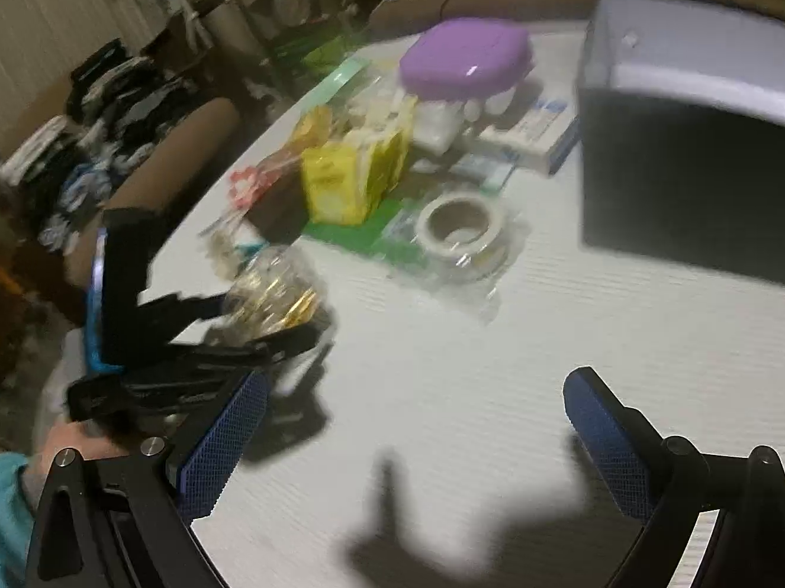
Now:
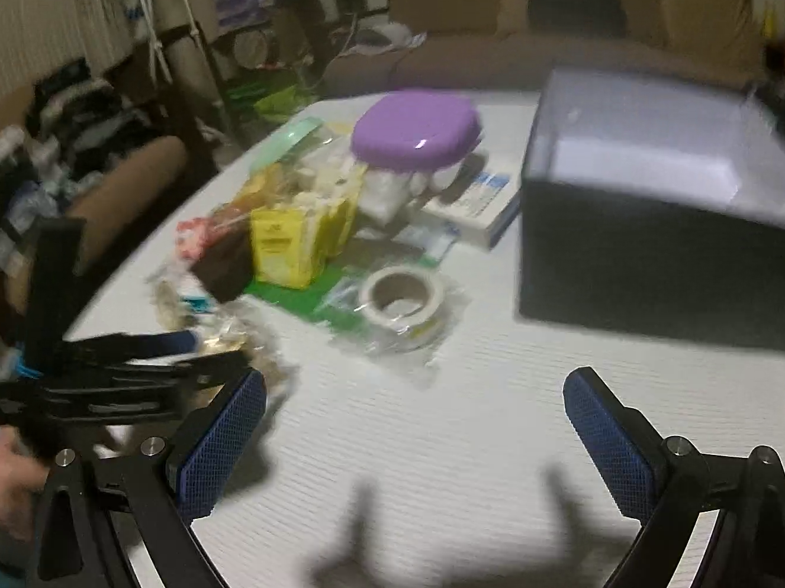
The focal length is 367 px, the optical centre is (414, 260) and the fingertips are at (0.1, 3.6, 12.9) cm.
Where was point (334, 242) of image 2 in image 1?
[389, 176]
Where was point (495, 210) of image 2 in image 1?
[554, 135]
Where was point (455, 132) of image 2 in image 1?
[506, 56]
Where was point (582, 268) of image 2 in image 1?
[647, 190]
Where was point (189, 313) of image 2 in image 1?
[244, 261]
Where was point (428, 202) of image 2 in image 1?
[484, 130]
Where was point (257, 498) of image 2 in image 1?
[311, 452]
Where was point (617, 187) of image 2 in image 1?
[682, 96]
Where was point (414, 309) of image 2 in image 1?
[472, 237]
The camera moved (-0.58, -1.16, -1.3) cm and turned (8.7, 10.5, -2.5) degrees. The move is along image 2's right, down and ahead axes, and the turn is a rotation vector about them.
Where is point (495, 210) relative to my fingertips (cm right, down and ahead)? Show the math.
Same point in image 1: (554, 135)
Lens distortion: too large to triangulate
Estimated depth ≈ 32.0 cm
Right of the camera ≈ 7.3 cm
Down from the camera ≈ -4.5 cm
Offset = (right, down, depth) - fingertips = (7.3, -4.5, 32.0) - (0.1, 3.6, 12.9) = (7.2, -8.1, 19.1) cm
Between the fingers? no
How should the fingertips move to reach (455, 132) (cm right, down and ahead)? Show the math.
Same point in image 1: (506, 56)
Lens distortion: too large to triangulate
Estimated depth ≈ 32.1 cm
Right of the camera ≈ 3.8 cm
Down from the camera ≈ -11.8 cm
Offset = (right, down, depth) - fingertips = (3.8, -11.8, 32.1) - (0.1, 3.6, 12.9) = (3.7, -15.4, 19.2) cm
Between the fingers? no
